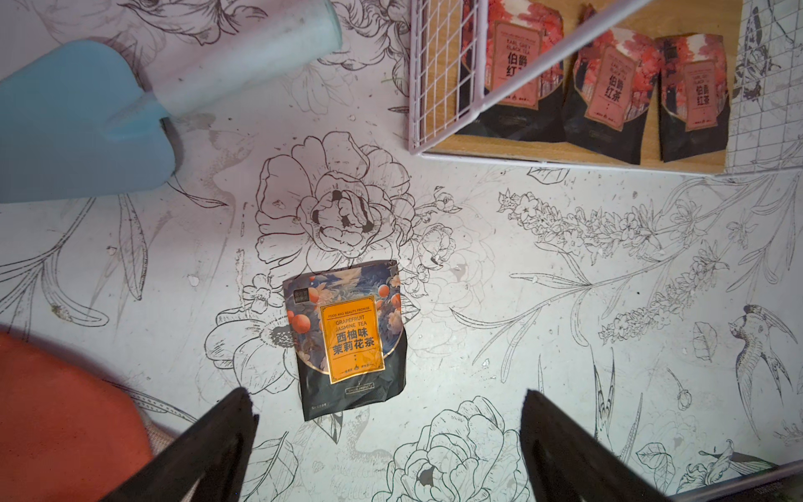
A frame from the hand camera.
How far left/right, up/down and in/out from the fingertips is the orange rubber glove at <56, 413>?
0.182 m to the left / 0.058 m down / 0.036 m forward
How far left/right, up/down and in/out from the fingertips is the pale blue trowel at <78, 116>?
0.162 m to the left / 0.078 m up / 0.098 m forward
